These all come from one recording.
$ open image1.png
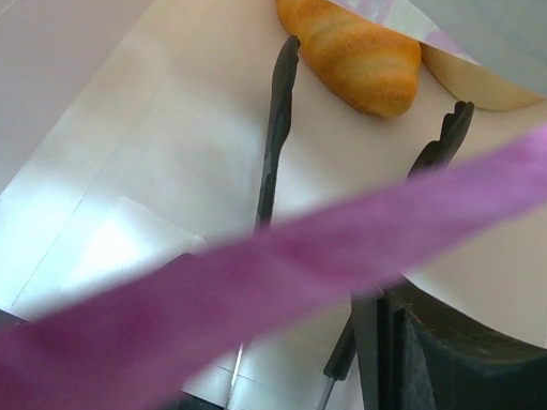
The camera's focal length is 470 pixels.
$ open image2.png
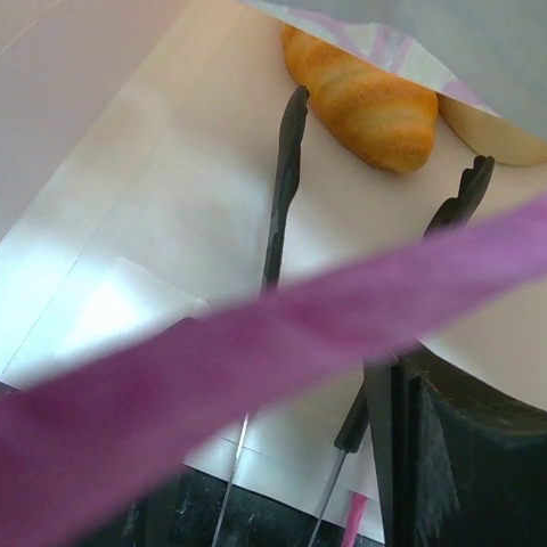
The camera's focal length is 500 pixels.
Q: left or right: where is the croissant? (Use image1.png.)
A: Right.
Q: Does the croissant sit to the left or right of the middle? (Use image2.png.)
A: Right.
